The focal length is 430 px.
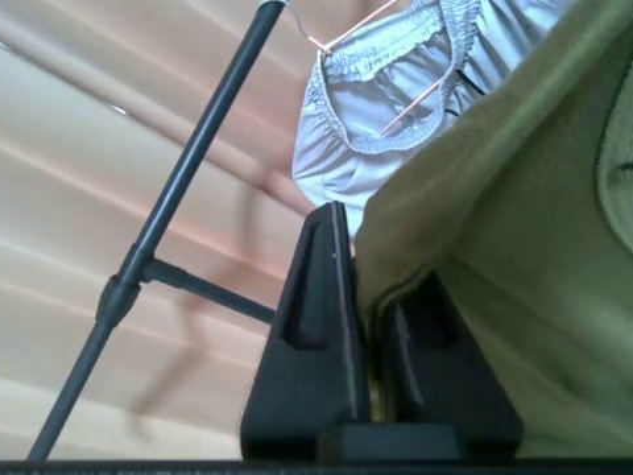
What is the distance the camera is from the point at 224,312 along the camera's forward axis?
2.363 ft

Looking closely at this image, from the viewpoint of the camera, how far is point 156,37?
24.94 inches

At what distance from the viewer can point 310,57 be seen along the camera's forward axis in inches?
28.19

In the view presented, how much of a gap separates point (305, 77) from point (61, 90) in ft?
1.161

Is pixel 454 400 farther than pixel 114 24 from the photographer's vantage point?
No

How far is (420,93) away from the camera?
0.541m

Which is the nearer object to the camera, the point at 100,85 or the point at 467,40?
the point at 467,40

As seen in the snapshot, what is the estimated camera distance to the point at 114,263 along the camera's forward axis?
62.7cm

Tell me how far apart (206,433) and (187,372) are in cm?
10.5

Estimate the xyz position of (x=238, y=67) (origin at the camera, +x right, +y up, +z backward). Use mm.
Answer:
(-86, 185, -473)

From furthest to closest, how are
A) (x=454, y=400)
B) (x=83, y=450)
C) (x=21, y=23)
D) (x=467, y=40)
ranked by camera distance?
(x=83, y=450)
(x=21, y=23)
(x=467, y=40)
(x=454, y=400)

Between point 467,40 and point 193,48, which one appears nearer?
point 467,40

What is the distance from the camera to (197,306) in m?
0.707

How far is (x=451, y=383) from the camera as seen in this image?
7.7 centimetres

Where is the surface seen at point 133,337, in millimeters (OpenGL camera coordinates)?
(-286, -155, -681)

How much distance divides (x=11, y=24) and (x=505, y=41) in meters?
0.588

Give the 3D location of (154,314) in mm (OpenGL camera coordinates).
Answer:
(-256, -122, -690)

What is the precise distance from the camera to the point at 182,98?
0.665 m

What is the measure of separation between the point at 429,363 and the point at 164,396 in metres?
0.698

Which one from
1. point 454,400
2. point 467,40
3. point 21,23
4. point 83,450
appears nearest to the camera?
point 454,400

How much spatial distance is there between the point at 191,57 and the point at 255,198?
233 millimetres

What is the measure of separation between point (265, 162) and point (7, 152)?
0.352m

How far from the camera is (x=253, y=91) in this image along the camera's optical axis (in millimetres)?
690
